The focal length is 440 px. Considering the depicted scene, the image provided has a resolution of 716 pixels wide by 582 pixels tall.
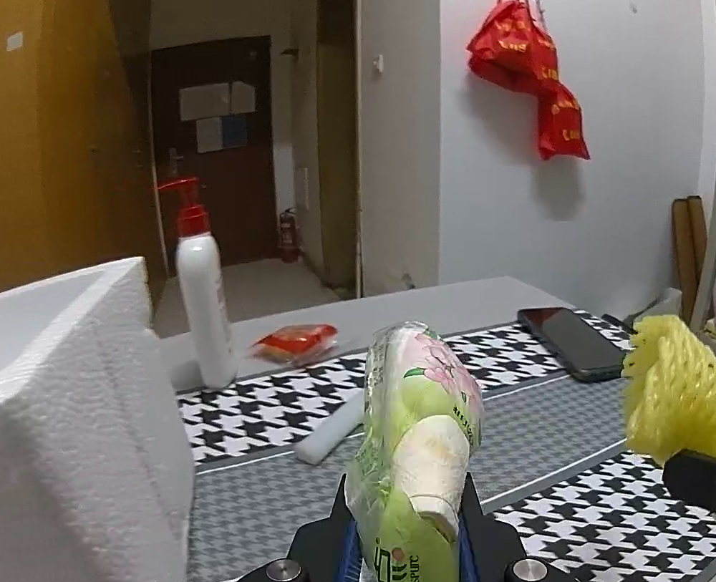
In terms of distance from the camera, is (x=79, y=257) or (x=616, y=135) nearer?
(x=79, y=257)

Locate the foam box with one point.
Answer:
(7, 417)

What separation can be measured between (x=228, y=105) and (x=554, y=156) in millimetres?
2951

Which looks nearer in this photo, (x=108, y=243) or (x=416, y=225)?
(x=416, y=225)

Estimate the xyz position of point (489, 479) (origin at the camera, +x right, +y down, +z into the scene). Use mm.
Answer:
(89, 127, 270)

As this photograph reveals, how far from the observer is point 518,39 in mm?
1213

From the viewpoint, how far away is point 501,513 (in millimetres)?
239

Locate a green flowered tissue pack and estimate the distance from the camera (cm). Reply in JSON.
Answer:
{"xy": [423, 417], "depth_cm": 10.7}

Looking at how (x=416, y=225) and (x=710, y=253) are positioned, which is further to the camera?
(x=416, y=225)

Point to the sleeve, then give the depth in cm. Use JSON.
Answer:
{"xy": [679, 397], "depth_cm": 11.0}

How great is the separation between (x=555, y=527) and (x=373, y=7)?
208.8cm

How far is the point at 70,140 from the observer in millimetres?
1378

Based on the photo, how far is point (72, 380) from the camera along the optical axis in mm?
136

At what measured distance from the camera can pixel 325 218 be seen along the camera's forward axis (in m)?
2.96

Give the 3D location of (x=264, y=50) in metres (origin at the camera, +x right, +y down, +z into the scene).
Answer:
(-0.858, -2.160, 3.444)

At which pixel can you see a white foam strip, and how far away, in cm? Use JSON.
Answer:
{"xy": [330, 432], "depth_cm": 32.2}

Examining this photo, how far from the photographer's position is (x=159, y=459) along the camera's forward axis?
21.6 centimetres

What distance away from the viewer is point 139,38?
8.676 feet

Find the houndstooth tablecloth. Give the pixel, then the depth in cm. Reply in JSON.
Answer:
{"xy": [580, 519], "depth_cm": 22.4}

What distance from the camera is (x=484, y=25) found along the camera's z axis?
4.059 feet

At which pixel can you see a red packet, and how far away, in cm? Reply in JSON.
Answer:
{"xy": [298, 339], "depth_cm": 45.2}

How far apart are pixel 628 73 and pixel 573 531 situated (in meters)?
2.00

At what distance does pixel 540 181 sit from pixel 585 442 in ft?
4.72
